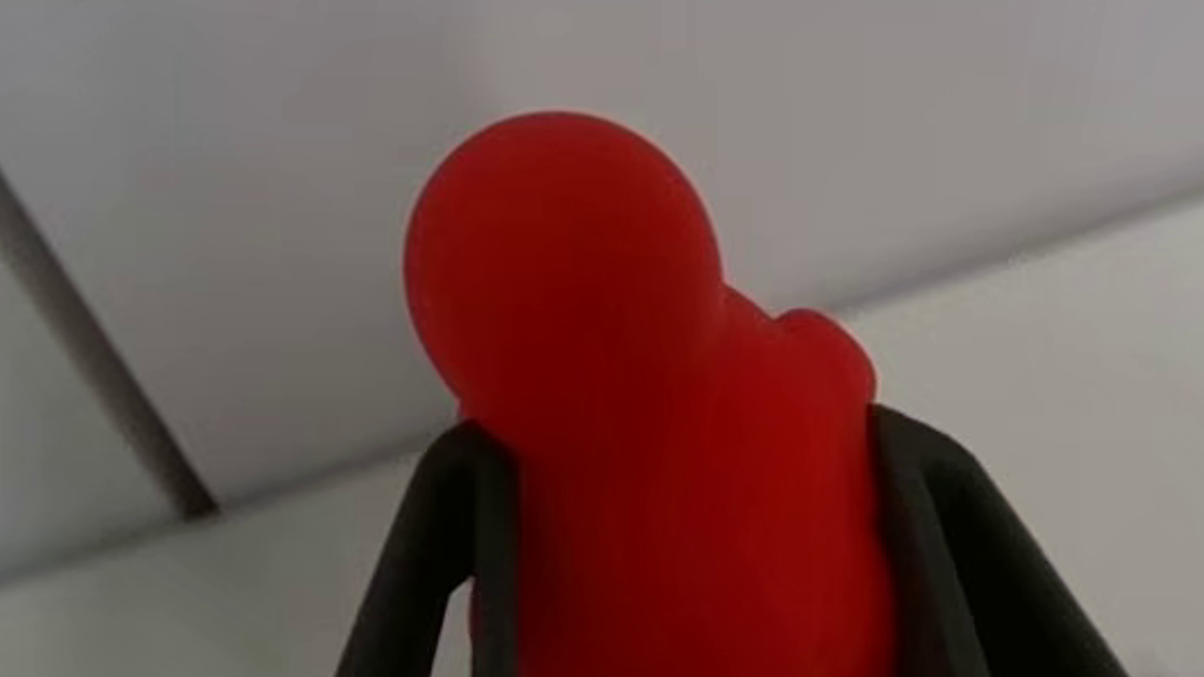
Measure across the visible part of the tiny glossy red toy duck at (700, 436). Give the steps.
Actual size ≈ 3.2 cm
Opposite edges: (521, 490), (878, 384)
Apparent size = √((878 − 521)² + (490 − 384)²) = 372 px
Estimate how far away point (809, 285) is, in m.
0.231
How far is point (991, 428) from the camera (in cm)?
22.3
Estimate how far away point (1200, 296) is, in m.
0.231
